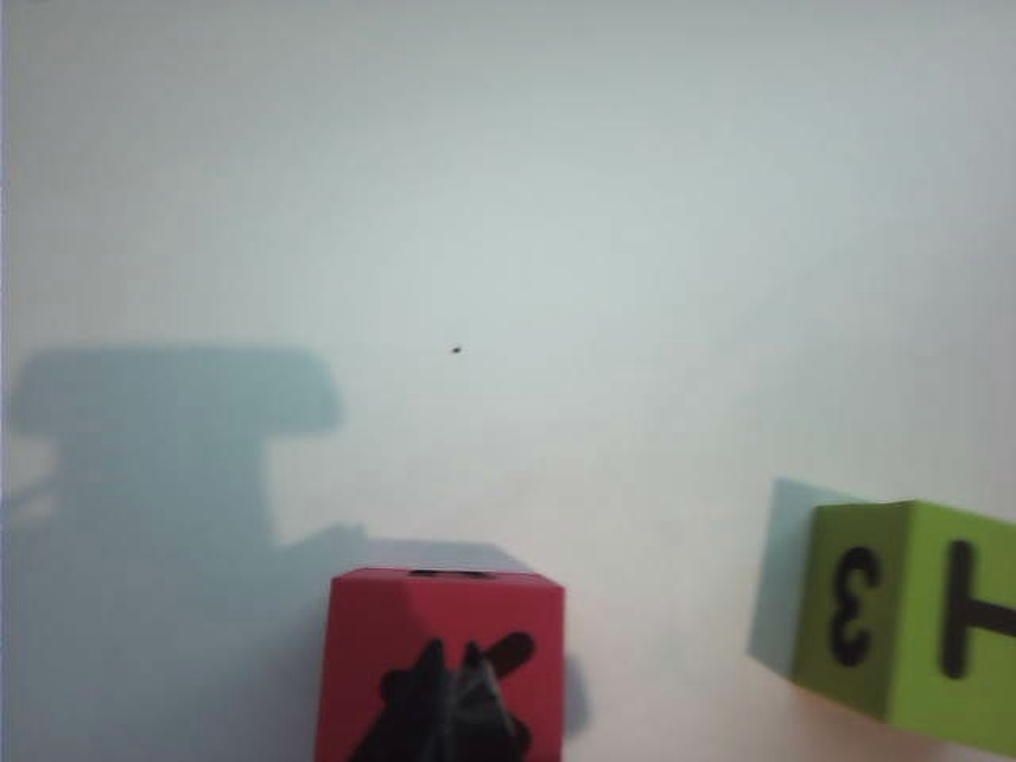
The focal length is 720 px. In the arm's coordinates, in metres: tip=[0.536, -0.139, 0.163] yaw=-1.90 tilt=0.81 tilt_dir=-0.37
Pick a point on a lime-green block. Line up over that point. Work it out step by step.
Lime-green block: at (908, 611)
Where the gripper would land: (467, 636)
Gap right in the image ≈ 0.099 m
Gap up in the image ≈ 0.010 m
Image right, in the arm's axes = (cos(yaw), sin(yaw)) = (cos(-1.90), sin(-1.90)) = (-0.323, -0.946)
Image up, in the arm's axes = (-sin(yaw), cos(yaw)) = (0.946, -0.323)
Move = gap right * image right + gap up * image up = 0.099 * (-0.323, -0.946) + 0.010 * (0.946, -0.323) = (-0.023, -0.097) m
Target = tip + move = (0.536, -0.139) + (-0.023, -0.097) = (0.513, -0.236) m
Distance to move = sqrt((-0.023)^2 + (-0.097)^2) = 0.100 m
Lined up before the move (within 0.02 m)? 0.100 >= 0.02, so no
